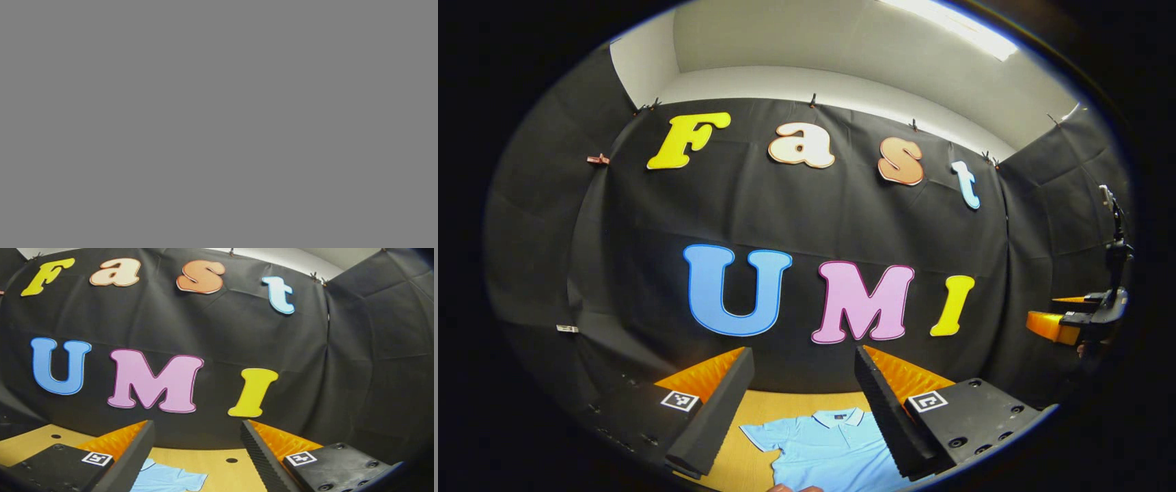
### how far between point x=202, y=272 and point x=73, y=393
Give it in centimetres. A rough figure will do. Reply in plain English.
The 3D distance between point x=202, y=272 and point x=73, y=393 comes to 86 cm.

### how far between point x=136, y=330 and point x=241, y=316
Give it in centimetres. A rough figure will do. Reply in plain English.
The 3D distance between point x=136, y=330 and point x=241, y=316 comes to 45 cm.

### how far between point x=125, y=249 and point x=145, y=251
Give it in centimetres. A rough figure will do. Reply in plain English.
The 3D distance between point x=125, y=249 and point x=145, y=251 comes to 14 cm.

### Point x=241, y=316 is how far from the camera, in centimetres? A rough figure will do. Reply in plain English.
Point x=241, y=316 is at a depth of 72 cm.

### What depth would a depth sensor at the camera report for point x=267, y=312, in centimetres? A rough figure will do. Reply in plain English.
Relative to the camera, point x=267, y=312 sits at a depth of 76 cm.

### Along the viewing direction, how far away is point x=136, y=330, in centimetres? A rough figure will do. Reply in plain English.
The depth at point x=136, y=330 is 64 cm.

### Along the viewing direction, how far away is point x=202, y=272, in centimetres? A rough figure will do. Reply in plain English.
From the lens, point x=202, y=272 is about 67 cm away.

